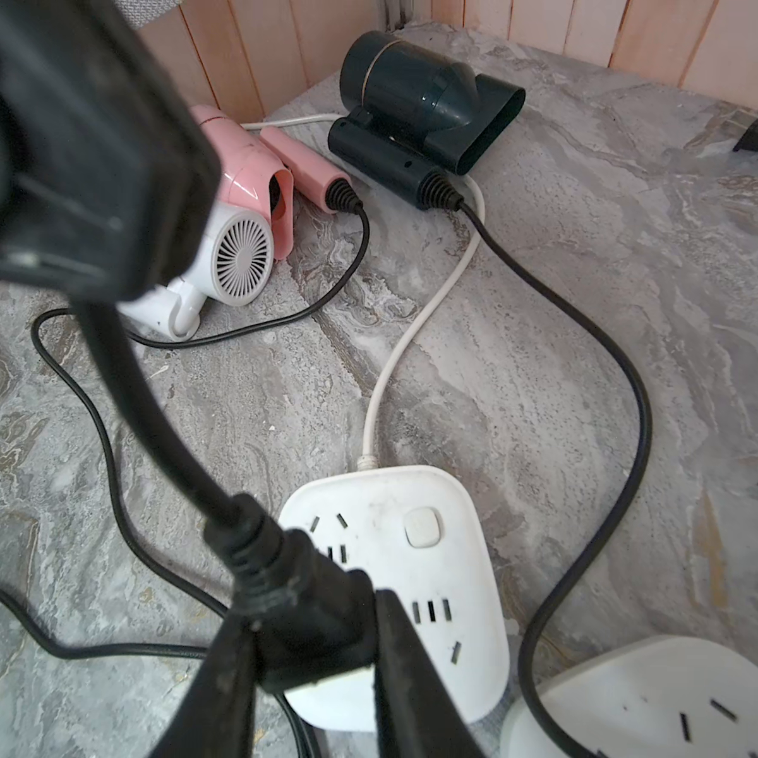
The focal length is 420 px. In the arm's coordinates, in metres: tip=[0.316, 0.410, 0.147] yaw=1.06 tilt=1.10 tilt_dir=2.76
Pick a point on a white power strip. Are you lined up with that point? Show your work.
White power strip: at (669, 698)
Spot straight below the gripper: (321, 615)
Gap right in the picture ~ 0.099 m
Gap up in the picture ~ -0.015 m
Picture right, in the arm's axes = (cos(yaw), sin(yaw)) = (cos(1.06), sin(1.06)) = (0.489, 0.872)
Picture up, in the arm's axes = (-sin(yaw), cos(yaw)) = (-0.872, 0.489)
Move = gap right * picture right + gap up * picture up = 0.099 * (0.489, 0.872) + (-0.015) * (-0.872, 0.489) = (0.061, 0.079) m
Target = tip + move = (0.316, 0.410) + (0.061, 0.079) = (0.377, 0.489) m
Length of the move = sqrt(0.061**2 + 0.079**2) = 0.100 m
Lined up (within 0.02 m)? 0.100 >= 0.02, so no
